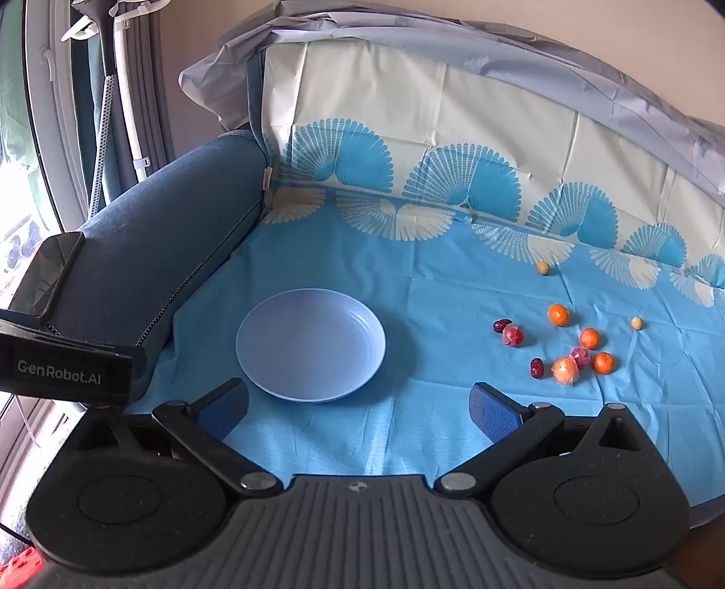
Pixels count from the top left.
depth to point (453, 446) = 35.7 centimeters.
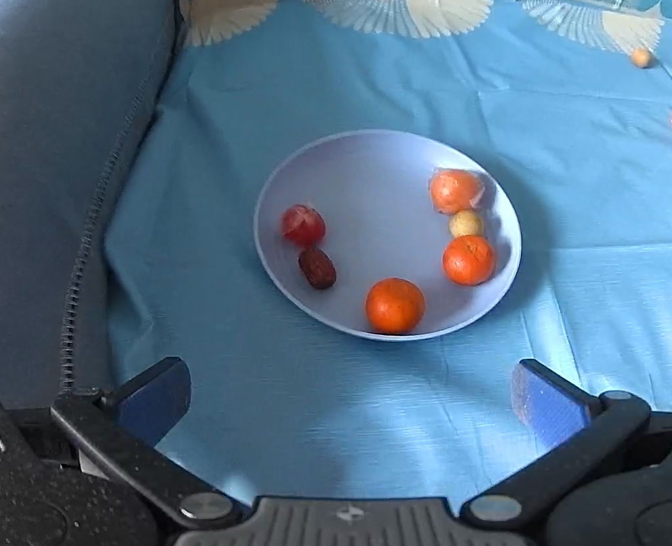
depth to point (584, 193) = 40.9 centimeters.
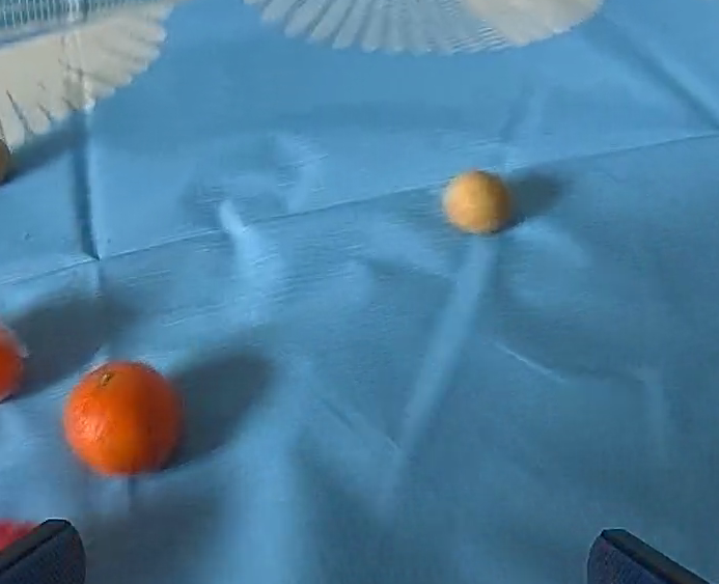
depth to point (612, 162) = 34.6 centimeters.
